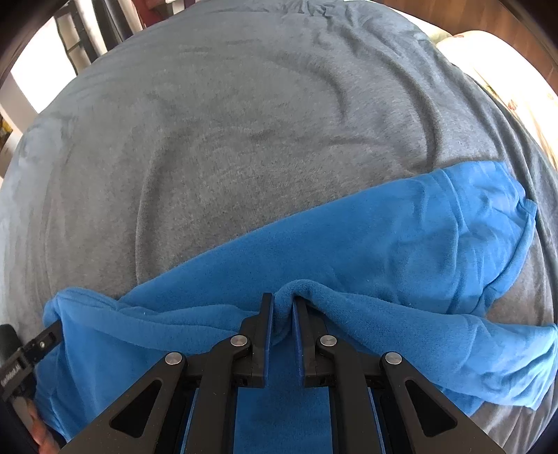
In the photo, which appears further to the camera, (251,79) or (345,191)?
(251,79)

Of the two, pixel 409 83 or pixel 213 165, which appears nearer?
pixel 213 165

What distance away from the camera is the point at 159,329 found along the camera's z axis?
0.328ft

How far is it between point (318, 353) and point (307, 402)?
0.167 ft

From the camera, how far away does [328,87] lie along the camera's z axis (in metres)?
0.185

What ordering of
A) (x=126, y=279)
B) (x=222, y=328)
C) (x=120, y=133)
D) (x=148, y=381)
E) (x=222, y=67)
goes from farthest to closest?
(x=222, y=67) > (x=120, y=133) > (x=126, y=279) > (x=222, y=328) > (x=148, y=381)

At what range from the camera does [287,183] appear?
0.147m

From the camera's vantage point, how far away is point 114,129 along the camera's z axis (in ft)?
0.601

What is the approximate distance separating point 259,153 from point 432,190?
0.135 metres

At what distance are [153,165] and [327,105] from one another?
17.0 cm

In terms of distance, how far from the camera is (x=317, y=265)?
0.123 metres

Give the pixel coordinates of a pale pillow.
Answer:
(505, 70)

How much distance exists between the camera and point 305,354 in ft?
0.234

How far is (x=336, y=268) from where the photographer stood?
122 mm

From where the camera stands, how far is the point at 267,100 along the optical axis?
17.9cm

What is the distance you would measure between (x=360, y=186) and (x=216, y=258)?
4.30 inches

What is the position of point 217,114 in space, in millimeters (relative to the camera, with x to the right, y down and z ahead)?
(-62, -123, 175)

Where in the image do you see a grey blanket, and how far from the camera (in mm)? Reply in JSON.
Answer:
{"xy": [261, 122], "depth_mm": 168}

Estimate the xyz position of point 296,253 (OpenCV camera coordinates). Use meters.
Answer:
(0.009, 0.006, 0.125)
